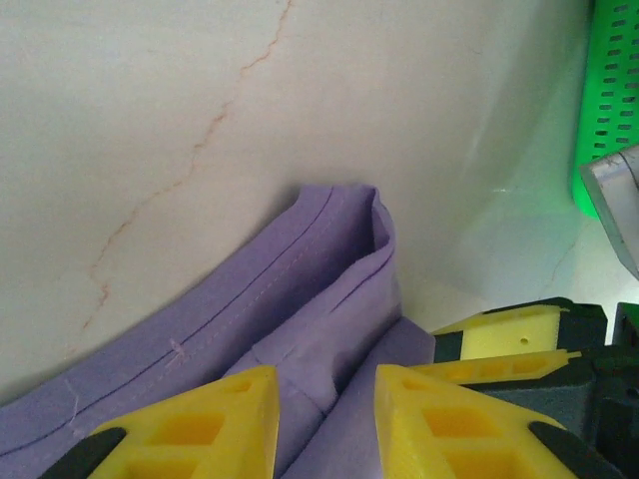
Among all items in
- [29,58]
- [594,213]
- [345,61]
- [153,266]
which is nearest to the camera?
[29,58]

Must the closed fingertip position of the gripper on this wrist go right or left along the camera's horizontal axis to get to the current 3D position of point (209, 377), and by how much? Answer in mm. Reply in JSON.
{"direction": "left", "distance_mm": 40}

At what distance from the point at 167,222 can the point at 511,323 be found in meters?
0.15

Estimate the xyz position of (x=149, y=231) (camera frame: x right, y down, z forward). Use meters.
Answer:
(-0.051, -0.002, 0.117)

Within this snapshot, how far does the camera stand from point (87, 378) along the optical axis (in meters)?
0.11

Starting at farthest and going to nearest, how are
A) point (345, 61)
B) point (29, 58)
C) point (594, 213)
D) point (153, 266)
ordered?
point (594, 213) > point (345, 61) > point (153, 266) > point (29, 58)

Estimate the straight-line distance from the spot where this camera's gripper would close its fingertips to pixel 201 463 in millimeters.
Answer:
42

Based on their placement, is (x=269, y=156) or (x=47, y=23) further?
(x=269, y=156)

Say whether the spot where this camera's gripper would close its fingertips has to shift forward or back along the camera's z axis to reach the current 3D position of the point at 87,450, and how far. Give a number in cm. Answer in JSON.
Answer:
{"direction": "back", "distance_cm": 3.6}

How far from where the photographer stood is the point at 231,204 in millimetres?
130

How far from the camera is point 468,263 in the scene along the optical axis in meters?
0.22

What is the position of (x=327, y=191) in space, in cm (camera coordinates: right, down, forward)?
(0.3, -1.8, 14.7)

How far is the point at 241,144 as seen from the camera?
0.420 feet

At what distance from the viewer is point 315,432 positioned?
15.0 cm

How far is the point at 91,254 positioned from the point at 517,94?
0.21 meters

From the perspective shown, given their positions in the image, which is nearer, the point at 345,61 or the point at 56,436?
the point at 56,436

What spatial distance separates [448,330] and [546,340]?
0.04 meters

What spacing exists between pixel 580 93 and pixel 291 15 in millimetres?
212

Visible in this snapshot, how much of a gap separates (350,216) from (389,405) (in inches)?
3.52

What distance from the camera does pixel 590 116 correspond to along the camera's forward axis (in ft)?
0.77

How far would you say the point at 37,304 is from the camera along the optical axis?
0.10m

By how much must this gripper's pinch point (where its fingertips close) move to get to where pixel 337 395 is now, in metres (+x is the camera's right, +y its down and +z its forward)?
(0.006, 0.028, 0.064)

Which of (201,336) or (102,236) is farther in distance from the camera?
(201,336)

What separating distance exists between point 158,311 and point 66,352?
0.087ft

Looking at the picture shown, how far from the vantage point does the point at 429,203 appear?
0.19 meters

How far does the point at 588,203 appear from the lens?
0.25m

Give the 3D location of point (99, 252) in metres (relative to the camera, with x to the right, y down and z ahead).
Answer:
(-0.063, 0.004, 0.111)
